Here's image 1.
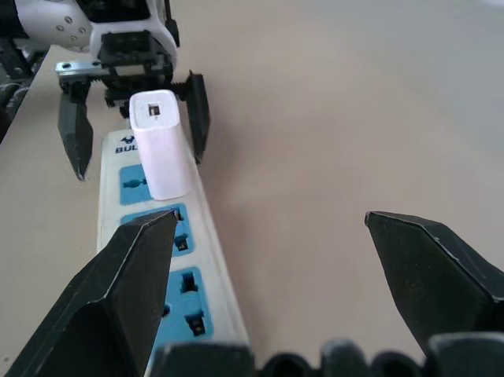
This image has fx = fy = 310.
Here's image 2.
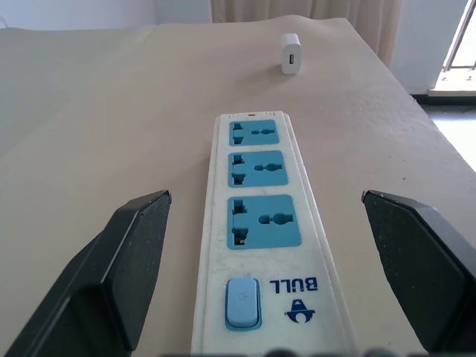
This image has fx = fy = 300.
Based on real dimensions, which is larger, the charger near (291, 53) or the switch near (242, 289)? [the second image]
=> charger
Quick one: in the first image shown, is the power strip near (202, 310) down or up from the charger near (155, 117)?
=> down
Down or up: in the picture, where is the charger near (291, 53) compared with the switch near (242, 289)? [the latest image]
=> up
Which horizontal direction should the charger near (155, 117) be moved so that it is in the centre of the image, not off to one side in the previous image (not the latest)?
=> right
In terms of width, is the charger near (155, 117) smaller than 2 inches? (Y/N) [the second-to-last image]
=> Y
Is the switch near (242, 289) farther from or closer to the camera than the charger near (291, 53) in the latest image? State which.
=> closer
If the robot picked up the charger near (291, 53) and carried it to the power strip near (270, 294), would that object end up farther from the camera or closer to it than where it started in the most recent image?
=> closer
